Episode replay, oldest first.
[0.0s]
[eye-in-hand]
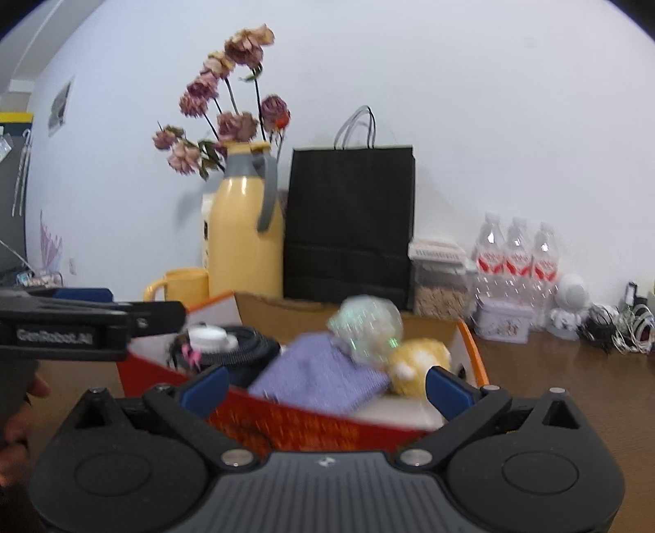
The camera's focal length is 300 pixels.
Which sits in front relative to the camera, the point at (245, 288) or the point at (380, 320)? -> the point at (380, 320)
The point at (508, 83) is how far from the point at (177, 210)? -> about 967 millimeters
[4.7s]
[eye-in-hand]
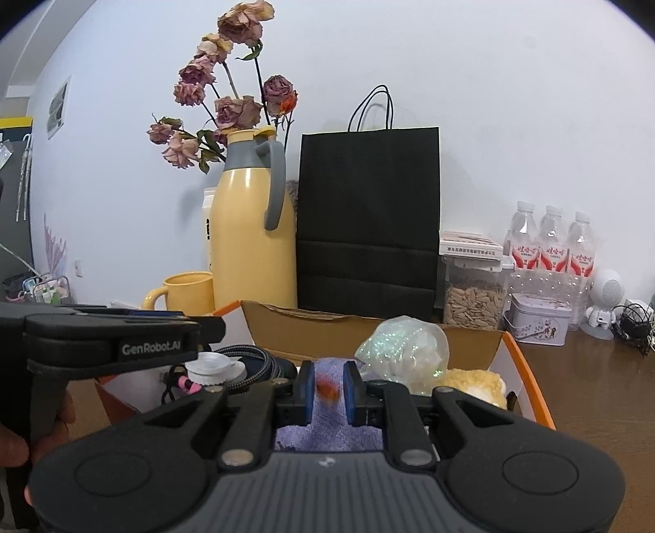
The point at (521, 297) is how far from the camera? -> about 444 millimeters
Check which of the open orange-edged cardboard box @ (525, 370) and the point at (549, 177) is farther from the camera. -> the point at (549, 177)
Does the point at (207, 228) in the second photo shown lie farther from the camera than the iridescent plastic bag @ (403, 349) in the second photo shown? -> yes
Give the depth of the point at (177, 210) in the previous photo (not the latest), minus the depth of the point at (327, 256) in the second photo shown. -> 300 millimeters
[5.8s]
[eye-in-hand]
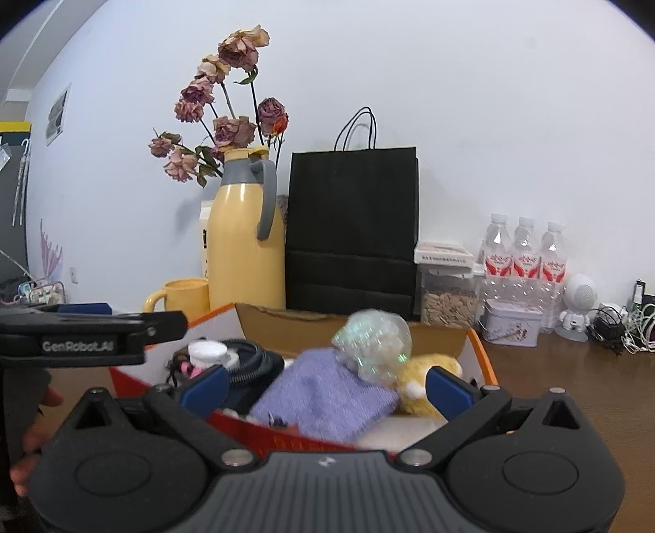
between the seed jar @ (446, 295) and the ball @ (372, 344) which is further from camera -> the seed jar
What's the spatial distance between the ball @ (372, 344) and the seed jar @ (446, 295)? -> about 306 millimeters
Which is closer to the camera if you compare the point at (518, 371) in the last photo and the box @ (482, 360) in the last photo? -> the box @ (482, 360) in the last photo
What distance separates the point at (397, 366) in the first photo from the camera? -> about 238 millimeters
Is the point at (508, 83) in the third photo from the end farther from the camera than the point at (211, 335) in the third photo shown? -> yes
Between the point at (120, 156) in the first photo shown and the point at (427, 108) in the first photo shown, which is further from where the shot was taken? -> the point at (120, 156) in the first photo shown
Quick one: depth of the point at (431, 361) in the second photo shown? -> about 195 millimeters
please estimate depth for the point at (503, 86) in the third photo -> about 458 millimeters
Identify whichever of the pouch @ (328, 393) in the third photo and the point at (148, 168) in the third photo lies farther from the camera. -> the point at (148, 168) in the third photo
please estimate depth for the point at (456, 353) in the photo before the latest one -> about 312 millimeters
